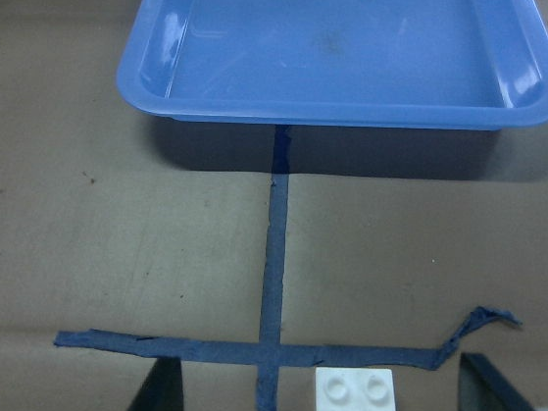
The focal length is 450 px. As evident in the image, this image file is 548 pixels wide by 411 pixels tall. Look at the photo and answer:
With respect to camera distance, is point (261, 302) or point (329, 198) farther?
point (329, 198)

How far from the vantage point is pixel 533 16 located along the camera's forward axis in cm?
28.2

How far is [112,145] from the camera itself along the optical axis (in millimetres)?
284

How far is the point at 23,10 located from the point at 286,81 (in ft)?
0.75

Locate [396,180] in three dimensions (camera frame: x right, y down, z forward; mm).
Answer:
(71, -14, 261)

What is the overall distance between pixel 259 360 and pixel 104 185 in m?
0.14

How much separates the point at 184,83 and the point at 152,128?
42mm

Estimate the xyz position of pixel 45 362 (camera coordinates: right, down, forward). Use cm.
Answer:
(-10.7, 7.3, 21.6)

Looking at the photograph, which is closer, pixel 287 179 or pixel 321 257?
pixel 321 257

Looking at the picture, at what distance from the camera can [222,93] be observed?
30.3cm

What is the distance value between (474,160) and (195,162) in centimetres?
16.7

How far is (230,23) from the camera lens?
0.34 meters

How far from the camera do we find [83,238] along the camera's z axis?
0.821ft

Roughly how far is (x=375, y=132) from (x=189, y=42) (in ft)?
0.51

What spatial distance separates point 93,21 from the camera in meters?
0.35

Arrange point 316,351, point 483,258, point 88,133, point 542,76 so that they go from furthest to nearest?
point 88,133 > point 542,76 > point 483,258 > point 316,351

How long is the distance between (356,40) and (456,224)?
0.16 metres

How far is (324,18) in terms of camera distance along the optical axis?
1.122ft

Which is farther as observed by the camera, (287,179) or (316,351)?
(287,179)

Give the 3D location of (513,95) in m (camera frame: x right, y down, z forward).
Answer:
(0.152, -0.070, 0.282)

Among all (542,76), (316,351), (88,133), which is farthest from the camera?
(88,133)

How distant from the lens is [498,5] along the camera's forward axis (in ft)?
1.01

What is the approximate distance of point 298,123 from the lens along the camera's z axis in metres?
0.25
